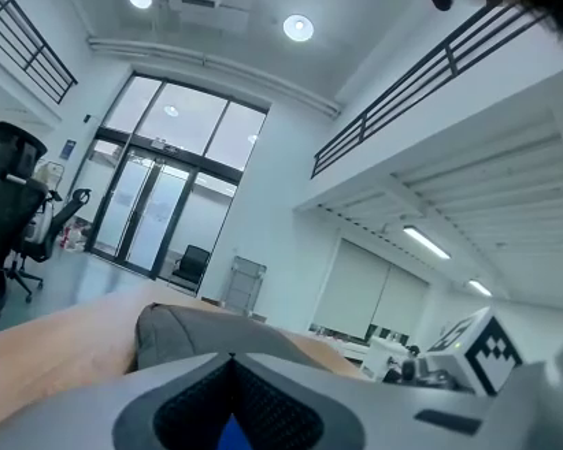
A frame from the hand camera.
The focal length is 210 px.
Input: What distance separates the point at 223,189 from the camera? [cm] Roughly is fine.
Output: Approx. 422 cm.
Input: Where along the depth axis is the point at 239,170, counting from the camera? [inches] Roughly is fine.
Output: Approx. 169 in.
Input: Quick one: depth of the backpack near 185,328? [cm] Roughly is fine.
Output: Approx. 26 cm.
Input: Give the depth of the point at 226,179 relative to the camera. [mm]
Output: Approx. 4217 mm.
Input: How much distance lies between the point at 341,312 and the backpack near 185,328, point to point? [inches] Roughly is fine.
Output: Approx. 192 in.
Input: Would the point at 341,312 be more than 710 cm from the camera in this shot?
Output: No.
